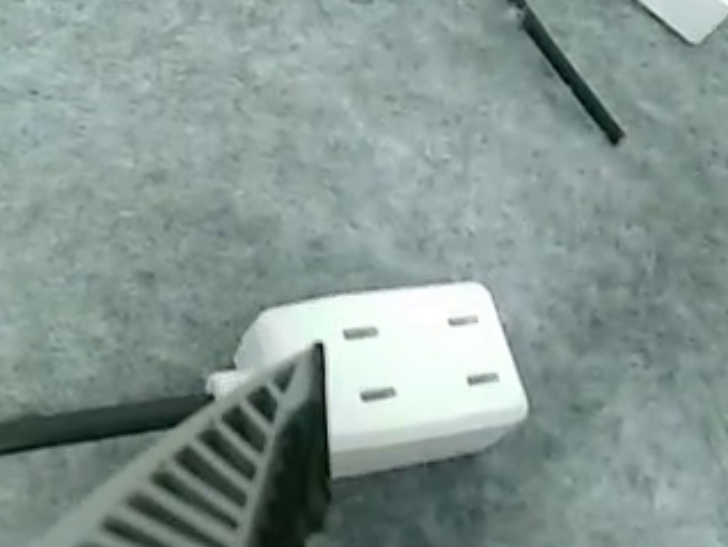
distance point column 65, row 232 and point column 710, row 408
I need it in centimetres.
14.3
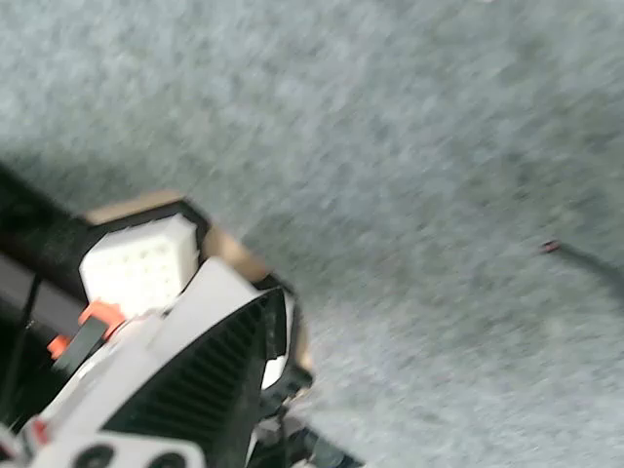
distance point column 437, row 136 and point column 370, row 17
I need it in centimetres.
4.2
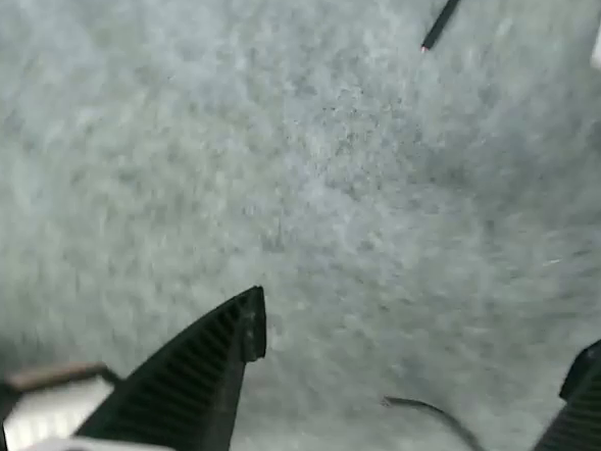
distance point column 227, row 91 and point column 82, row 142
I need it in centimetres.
6.1
